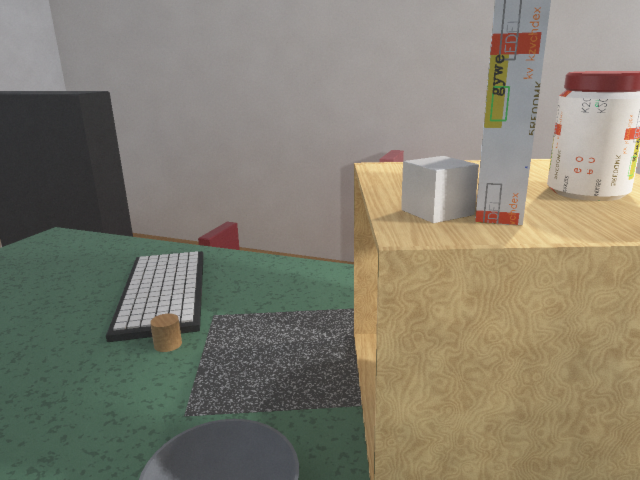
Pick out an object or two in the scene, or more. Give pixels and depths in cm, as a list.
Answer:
- keyboard [159, 295]: 81.5 cm
- cylinder [166, 332]: 67.3 cm

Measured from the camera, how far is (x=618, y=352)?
0.368 m

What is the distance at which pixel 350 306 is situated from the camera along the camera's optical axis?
0.795 metres

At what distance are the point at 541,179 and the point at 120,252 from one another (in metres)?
0.841

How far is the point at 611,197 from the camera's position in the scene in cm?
43.7

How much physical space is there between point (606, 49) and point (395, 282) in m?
2.633

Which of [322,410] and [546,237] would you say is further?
[322,410]

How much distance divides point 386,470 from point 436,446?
0.153 feet

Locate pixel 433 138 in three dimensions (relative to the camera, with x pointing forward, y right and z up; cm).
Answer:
(285.5, 65.4, 58.5)

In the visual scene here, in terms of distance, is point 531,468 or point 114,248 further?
point 114,248

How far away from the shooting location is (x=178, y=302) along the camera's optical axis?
784 mm

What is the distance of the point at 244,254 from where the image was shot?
1016 millimetres

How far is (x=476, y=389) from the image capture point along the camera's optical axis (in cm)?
38.1

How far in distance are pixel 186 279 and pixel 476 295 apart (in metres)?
0.619

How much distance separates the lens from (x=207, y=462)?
1.575 feet

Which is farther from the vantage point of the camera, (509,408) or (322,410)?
(322,410)

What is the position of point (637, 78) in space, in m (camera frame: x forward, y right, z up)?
(0.405, 0.260, 0.132)

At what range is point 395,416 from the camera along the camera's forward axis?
390 mm
